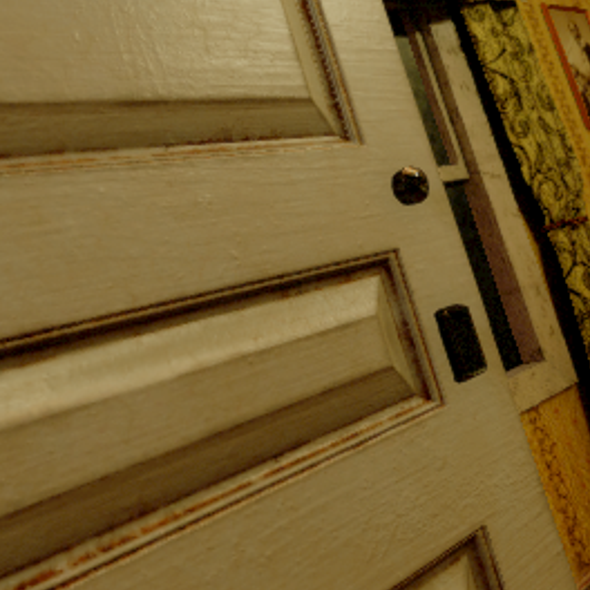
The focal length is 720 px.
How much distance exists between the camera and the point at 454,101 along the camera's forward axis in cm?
264

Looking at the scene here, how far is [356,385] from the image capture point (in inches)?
34.9

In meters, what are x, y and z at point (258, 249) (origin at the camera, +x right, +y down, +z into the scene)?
(-0.04, -0.06, 0.83)

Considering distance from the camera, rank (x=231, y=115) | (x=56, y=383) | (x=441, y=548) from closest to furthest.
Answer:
1. (x=56, y=383)
2. (x=231, y=115)
3. (x=441, y=548)

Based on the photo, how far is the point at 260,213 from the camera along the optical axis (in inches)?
33.3

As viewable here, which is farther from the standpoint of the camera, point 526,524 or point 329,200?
point 526,524

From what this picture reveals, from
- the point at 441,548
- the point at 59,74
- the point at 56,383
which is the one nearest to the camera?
the point at 56,383

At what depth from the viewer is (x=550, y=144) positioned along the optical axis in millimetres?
2780

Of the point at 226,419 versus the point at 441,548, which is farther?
the point at 441,548

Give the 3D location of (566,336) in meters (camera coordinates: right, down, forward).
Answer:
(1.01, 0.13, 2.73)

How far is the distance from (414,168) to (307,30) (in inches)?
10.0

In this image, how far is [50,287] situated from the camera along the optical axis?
2.21 ft

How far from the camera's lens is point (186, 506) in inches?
29.2

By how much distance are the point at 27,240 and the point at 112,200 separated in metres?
0.10

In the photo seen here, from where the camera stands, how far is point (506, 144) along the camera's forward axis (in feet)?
9.11

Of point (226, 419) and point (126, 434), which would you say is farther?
point (226, 419)

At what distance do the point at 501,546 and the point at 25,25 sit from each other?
85cm

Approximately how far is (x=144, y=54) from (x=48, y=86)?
0.42 feet

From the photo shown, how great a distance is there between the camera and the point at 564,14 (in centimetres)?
334

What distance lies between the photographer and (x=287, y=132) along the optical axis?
3.03 feet

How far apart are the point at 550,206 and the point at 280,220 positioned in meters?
2.07

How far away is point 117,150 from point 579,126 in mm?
2900

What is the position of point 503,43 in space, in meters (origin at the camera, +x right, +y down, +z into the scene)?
(0.81, -0.99, 2.68)
